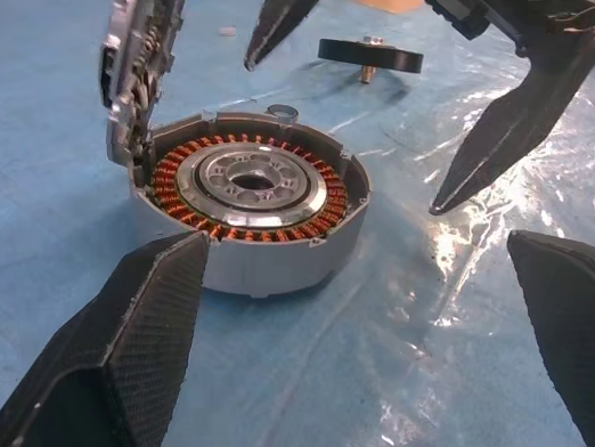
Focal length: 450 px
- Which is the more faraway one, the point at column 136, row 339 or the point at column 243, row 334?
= point at column 243, row 334
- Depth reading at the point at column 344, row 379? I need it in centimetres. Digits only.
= 13.9
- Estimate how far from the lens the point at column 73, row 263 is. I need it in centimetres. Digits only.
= 16.0
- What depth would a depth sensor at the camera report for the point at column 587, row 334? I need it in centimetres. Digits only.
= 7.3
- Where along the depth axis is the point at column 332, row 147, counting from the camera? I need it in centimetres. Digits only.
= 19.4
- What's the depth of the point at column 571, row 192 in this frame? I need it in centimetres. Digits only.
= 26.4
